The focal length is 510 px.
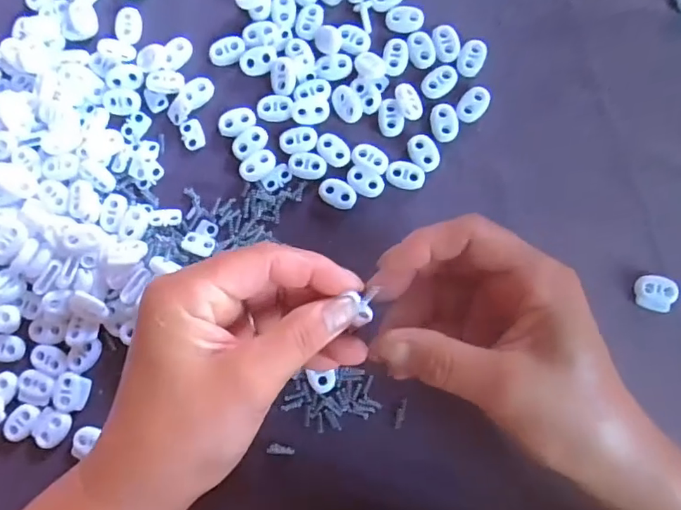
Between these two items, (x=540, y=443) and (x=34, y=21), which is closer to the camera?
(x=540, y=443)

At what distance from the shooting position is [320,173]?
0.991 ft

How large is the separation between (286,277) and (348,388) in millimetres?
103

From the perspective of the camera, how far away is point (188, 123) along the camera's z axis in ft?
1.02

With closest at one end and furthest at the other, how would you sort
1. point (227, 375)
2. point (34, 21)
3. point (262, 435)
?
1. point (227, 375)
2. point (262, 435)
3. point (34, 21)

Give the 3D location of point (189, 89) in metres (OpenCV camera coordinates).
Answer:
(-0.092, -0.101, 0.310)

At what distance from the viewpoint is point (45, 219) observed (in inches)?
11.45

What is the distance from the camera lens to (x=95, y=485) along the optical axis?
7.63 inches

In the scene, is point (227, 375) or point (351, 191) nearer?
point (227, 375)

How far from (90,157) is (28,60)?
74mm

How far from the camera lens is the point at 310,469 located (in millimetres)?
283

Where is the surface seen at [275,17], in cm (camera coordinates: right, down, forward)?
(-4.0, -14.7, 31.4)

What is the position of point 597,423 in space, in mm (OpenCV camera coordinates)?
(104, 68, 207)

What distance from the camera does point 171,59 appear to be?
0.31 meters

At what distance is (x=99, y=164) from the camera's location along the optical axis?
304 mm

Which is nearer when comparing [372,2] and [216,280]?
[216,280]

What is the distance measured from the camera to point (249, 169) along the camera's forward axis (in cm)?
29.9

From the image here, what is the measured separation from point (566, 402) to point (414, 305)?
3.20 inches

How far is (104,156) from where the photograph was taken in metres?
0.31

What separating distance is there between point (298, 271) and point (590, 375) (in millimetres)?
128

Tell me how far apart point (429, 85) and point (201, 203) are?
0.15m

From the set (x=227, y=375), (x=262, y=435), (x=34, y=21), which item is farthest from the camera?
(x=34, y=21)

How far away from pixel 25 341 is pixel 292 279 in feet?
0.63
